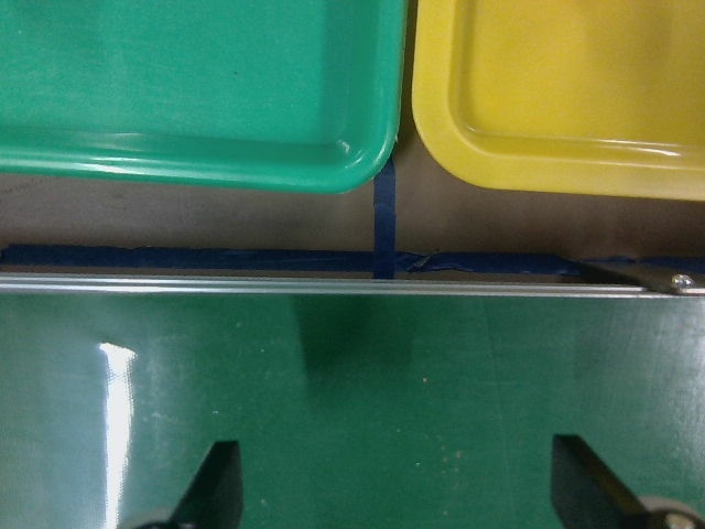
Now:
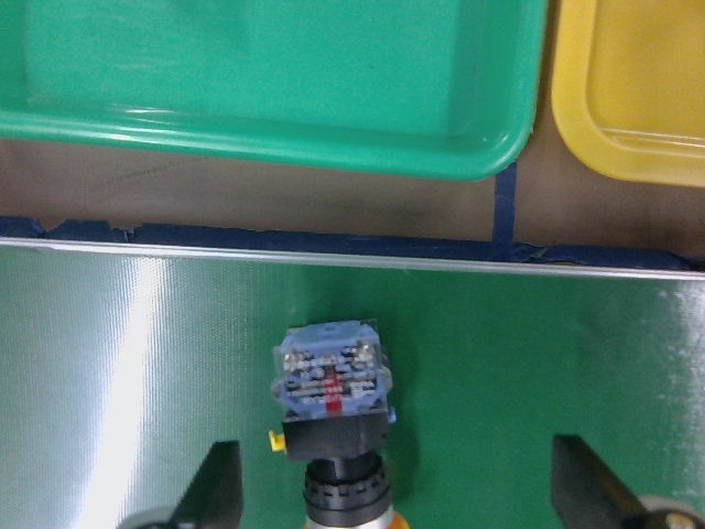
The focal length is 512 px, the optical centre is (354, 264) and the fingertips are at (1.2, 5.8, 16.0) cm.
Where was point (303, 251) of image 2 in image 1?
[178, 268]
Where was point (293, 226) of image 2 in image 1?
[166, 242]
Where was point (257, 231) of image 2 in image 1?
[128, 249]
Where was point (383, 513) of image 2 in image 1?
out of view
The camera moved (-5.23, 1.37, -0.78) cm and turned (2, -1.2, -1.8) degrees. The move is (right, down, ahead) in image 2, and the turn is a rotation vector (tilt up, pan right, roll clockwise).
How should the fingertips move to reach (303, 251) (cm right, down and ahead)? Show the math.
In image 1: (178, 268)
Lens distortion: small
Corrected for the turn = (178, 268) rotated by (-2, 1.2, 1.8) degrees = (189, 280)
Shift in x = 189 - 303 = -114 px
Pixels from centre = 189 - 354 = -165 px
Depth = (focal length × move right - pixels from centre × move ahead) / shift = (512 × (-5.23) - (-165) × (-0.78)) / (-114) = (-2677.76 - 128.7) / (-114) = -2806.46 / (-114) = 24.6 cm
Right of the camera = (x - centre x) × depth / focal length = (303 - 354) × 24.6 / 512 = -2.5 cm
Down from the camera = (y - centre y) × depth / focal length = (251 - 264) × 24.6 / 512 = -0.6 cm
Offset = (right, down, depth) - fingertips = (-2.5, -0.6, 24.6) - (1.2, 5.8, 16.0) = (-3.7, -6.4, 8.6) cm
Is that point where the fingertips would close? no
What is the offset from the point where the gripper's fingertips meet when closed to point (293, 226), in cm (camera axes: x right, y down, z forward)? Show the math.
In image 1: (166, 242)
Lens distortion: small
Corrected for the turn = (166, 242) rotated by (-2, 1.2, 1.8) degrees = (179, 254)
Shift in x = 179 - 293 = -114 px
Pixels from centre = 179 - 354 = -175 px
Depth = (focal length × move right - pixels from centre × move ahead) / shift = (512 × (-5.23) - (-175) × (-0.78)) / (-114) = (-2677.76 - 136.5) / (-114) = -2814.26 / (-114) = 24.7 cm
Right of the camera = (x - centre x) × depth / focal length = (293 - 354) × 24.7 / 512 = -2.9 cm
Down from the camera = (y - centre y) × depth / focal length = (226 - 264) × 24.7 / 512 = -1.8 cm
Offset = (right, down, depth) - fingertips = (-2.9, -1.8, 24.7) - (1.2, 5.8, 16.0) = (-4.1, -7.6, 8.7) cm
Is that point where the fingertips would close? no
